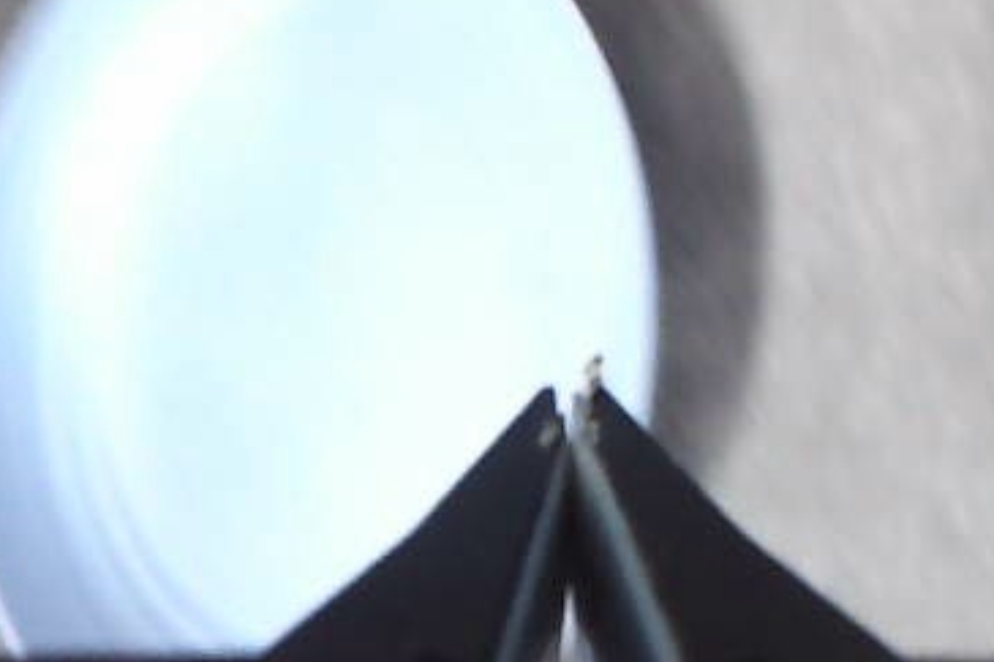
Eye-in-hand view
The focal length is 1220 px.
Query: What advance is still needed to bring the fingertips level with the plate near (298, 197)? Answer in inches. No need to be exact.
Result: Roughly 6 inches
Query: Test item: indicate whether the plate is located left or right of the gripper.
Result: Left
